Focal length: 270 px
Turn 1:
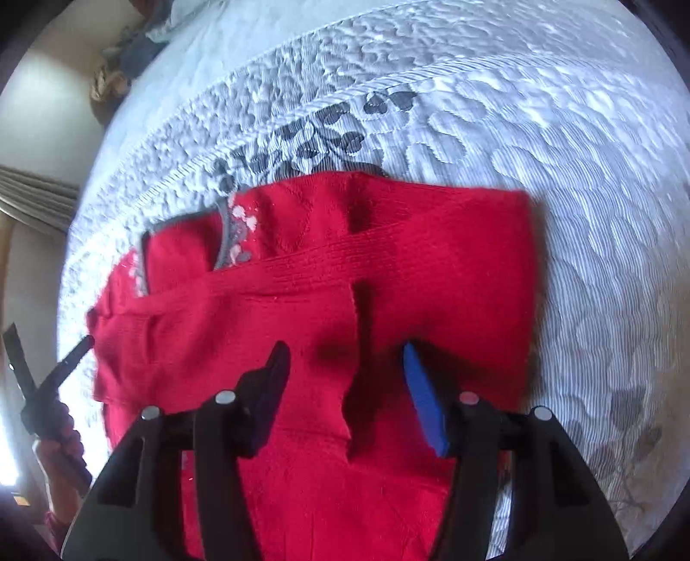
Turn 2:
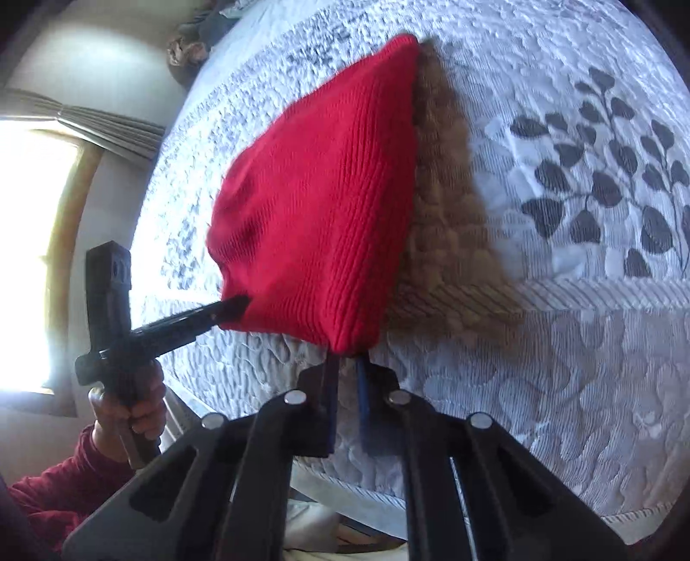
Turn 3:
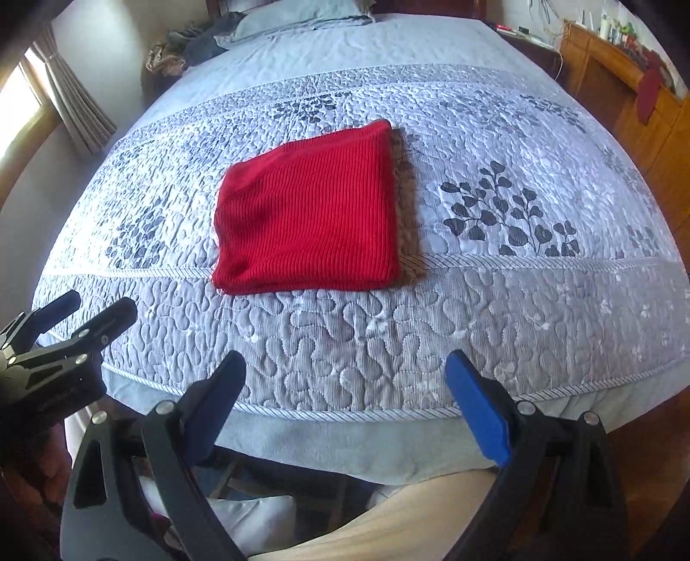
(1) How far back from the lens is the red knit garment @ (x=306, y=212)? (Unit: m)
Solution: 0.289
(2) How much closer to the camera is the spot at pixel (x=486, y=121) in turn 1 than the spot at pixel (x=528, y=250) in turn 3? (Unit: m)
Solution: 0.135
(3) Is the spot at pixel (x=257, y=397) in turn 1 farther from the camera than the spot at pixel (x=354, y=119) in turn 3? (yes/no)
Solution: no
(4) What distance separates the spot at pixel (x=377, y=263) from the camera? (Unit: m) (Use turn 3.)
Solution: 0.239
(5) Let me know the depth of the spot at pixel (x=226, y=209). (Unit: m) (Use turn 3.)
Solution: 0.304
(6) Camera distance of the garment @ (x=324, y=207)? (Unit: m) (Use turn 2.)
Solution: 0.161
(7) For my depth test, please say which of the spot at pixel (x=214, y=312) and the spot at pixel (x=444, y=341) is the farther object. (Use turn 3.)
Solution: spot at pixel (x=214, y=312)
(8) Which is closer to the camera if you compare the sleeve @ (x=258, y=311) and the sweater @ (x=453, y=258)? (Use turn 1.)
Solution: sweater
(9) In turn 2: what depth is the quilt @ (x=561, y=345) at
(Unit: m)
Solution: 0.104
